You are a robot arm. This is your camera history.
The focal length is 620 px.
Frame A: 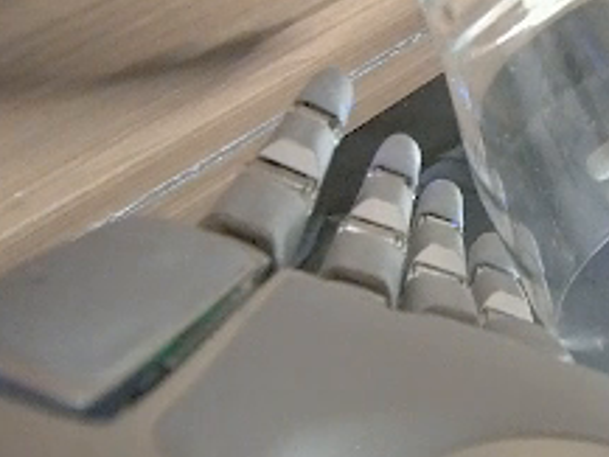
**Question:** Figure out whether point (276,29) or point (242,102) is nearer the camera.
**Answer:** point (276,29)

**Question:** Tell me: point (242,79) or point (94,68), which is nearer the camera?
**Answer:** point (94,68)

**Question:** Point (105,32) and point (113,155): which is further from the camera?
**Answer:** point (113,155)

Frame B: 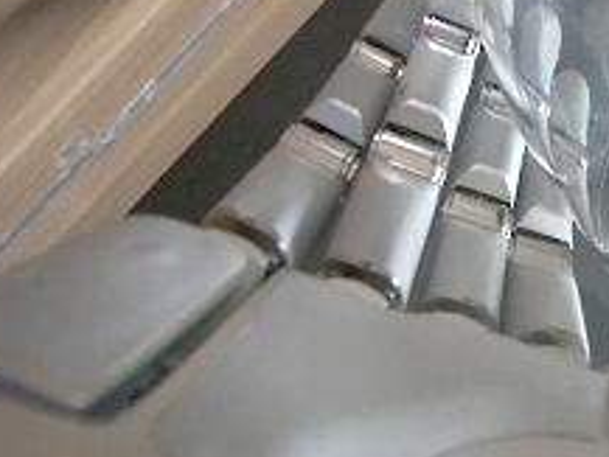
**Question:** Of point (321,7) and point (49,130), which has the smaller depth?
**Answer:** point (49,130)

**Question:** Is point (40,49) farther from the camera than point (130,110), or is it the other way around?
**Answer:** point (130,110)

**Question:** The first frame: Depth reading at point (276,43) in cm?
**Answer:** 21.2 centimetres

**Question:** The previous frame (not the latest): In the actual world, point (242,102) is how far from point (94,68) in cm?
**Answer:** 11.0 centimetres

